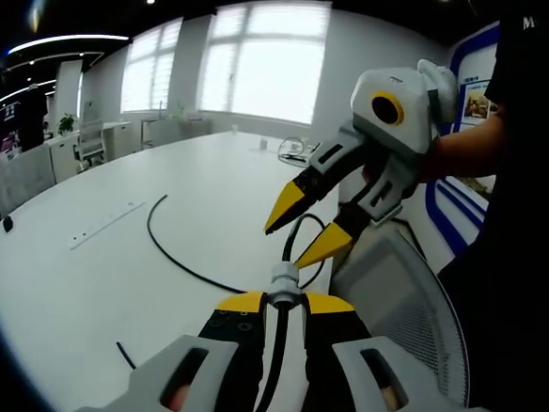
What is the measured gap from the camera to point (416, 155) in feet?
0.40

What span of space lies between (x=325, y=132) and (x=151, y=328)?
7.697 ft

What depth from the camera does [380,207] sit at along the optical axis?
145 mm

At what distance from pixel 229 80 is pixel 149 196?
8.010 ft

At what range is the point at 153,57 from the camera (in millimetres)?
2472

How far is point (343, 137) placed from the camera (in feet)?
0.57

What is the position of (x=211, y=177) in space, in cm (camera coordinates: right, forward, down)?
(-26.6, 81.0, -12.1)

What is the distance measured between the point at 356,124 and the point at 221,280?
1.118 feet

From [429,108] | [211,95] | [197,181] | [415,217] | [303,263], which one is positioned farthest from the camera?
[211,95]

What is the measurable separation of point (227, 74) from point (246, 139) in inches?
55.98

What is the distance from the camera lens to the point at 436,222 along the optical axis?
1568mm

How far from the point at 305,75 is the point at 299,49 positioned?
387 millimetres

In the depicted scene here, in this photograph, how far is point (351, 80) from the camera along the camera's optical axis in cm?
180.5

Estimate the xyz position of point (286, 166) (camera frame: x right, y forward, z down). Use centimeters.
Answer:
(6.5, 110.2, -21.9)

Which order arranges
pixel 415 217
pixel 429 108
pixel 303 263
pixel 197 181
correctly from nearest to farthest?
1. pixel 429 108
2. pixel 303 263
3. pixel 197 181
4. pixel 415 217

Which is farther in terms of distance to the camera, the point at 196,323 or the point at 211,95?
the point at 211,95

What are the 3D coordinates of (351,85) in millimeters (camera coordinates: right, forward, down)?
(853, 1828, -1371)

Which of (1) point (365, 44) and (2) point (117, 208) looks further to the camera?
(1) point (365, 44)

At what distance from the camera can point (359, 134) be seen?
0.550 ft

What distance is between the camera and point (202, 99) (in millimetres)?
2563

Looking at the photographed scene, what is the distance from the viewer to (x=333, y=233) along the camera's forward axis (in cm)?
15.3

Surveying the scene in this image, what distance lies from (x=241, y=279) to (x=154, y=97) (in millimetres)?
3917

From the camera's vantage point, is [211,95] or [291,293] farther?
[211,95]
